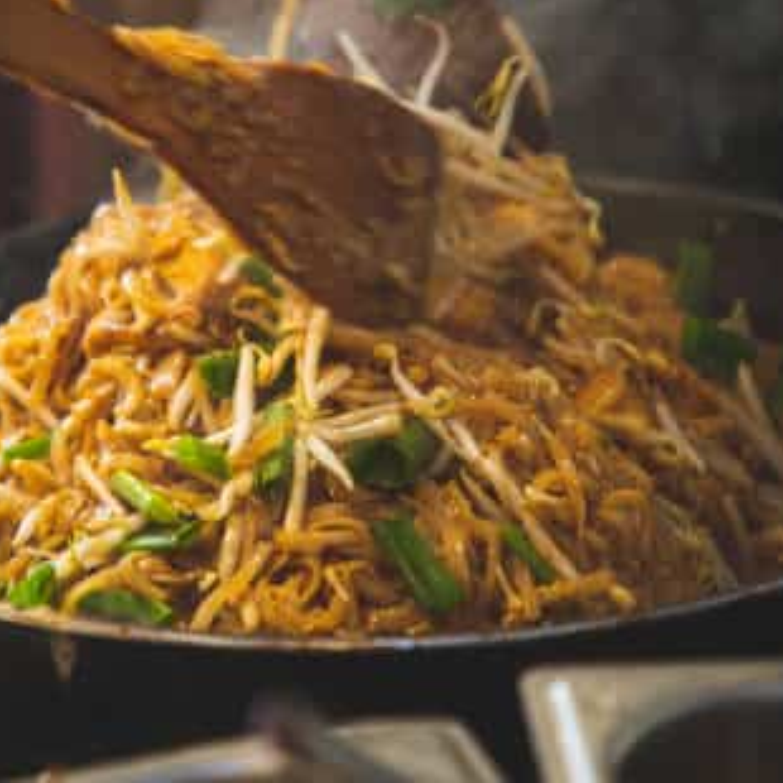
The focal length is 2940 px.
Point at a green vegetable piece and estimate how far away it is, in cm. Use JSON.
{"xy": [418, 564], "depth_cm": 67.0}
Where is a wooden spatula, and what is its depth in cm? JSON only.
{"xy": [200, 122], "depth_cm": 71.5}
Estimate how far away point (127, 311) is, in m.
0.740
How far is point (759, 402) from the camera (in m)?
0.758
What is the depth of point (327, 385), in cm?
70.7
